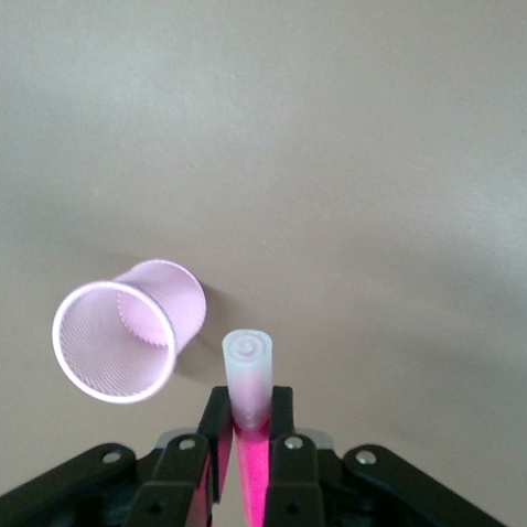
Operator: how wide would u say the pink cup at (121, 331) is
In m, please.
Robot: 0.083 metres
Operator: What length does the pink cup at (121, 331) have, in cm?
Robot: 12.3 centimetres
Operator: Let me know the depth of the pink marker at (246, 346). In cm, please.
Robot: 13.5 centimetres
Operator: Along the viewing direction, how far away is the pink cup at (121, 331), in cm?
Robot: 38.0 centimetres
